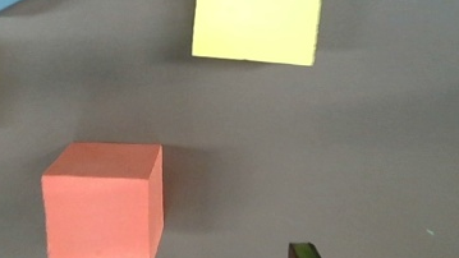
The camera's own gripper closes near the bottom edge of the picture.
1. hmm, the orange block... left of my hand or right?
Left!
2. how much further does the gripper need to advance to be level with the orange block
Roughly 111 millimetres ahead of the tips.
